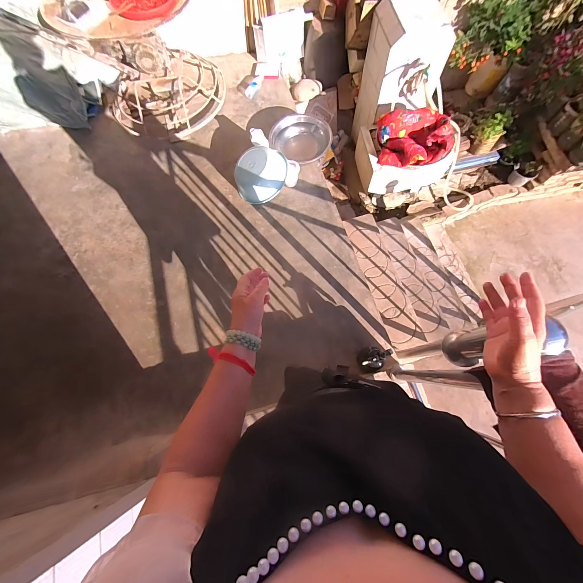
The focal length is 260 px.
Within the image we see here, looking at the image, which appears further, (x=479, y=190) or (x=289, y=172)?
(x=479, y=190)

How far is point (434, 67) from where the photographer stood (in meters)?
1.521

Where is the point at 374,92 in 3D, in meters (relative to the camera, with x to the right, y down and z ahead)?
(0.540, -1.303, 1.730)

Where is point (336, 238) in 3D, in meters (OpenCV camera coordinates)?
(0.277, -0.321, 1.611)

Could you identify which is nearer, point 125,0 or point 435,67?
point 125,0

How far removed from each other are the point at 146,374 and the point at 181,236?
83.7 cm

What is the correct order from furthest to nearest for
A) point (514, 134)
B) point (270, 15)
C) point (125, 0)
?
point (514, 134), point (270, 15), point (125, 0)

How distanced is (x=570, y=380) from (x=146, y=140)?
7.556ft

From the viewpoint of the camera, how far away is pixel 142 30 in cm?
130.9

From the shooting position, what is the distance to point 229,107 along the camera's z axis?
1895mm

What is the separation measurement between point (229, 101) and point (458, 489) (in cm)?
235.2

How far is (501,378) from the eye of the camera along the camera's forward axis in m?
0.347

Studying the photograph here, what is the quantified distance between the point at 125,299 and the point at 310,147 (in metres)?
1.508

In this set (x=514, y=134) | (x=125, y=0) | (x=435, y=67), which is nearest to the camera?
(x=125, y=0)

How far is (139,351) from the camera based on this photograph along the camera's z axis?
1.478 meters

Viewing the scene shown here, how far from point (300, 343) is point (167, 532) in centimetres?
123.4

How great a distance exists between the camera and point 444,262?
6.984 feet

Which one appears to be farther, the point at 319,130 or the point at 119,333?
the point at 319,130

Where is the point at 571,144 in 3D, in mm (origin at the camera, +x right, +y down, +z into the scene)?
(1838, -964, 1738)

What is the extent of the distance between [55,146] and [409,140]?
238.2 centimetres

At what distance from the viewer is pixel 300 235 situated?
1.633 m

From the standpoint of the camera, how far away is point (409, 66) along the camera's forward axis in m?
1.514

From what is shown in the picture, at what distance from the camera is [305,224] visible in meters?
1.657
